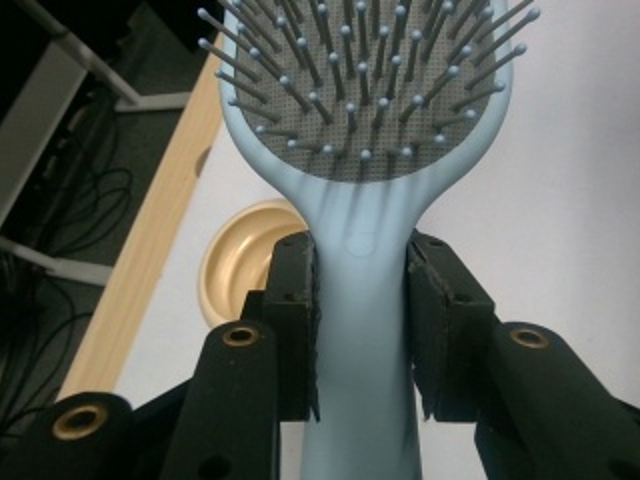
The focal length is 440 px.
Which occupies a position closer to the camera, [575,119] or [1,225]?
[575,119]

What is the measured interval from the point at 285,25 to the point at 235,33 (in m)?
0.01

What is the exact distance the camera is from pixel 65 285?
158.9 centimetres

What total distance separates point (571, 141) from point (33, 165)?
5.812ft

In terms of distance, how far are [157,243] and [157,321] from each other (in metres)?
0.11

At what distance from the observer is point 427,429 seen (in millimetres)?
284

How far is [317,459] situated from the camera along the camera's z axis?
0.09m

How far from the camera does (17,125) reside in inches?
59.78

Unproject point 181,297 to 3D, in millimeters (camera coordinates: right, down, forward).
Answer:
(-134, 55, 417)

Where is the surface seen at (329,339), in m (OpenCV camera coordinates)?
(0.002, 0.021, 0.092)

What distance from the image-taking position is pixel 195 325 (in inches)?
15.62

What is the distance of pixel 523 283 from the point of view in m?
0.30

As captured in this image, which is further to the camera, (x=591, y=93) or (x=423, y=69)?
(x=591, y=93)

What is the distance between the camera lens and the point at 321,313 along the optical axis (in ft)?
0.31

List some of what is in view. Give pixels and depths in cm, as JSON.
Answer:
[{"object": "cup", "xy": [241, 263], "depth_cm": 31.0}, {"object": "handle", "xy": [367, 301], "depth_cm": 9.2}]

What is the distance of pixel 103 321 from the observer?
1.561 ft

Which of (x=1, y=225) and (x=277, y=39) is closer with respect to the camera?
(x=277, y=39)
